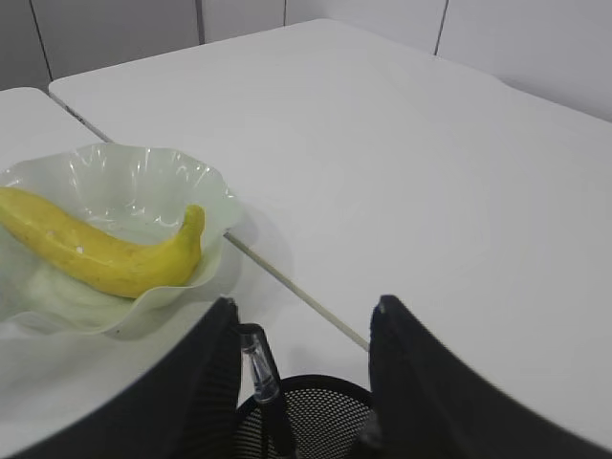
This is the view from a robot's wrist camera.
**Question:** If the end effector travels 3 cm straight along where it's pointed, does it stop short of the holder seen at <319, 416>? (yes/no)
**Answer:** yes

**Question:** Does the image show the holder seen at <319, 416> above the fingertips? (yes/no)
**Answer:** No.

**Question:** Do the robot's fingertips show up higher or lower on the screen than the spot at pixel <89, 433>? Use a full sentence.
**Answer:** The robot's fingertips are higher in the photo.

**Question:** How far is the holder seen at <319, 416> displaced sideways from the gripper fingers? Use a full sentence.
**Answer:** The sideways correction needed to align the end effector with the holder seen at <319, 416> is 0.8 cm right.

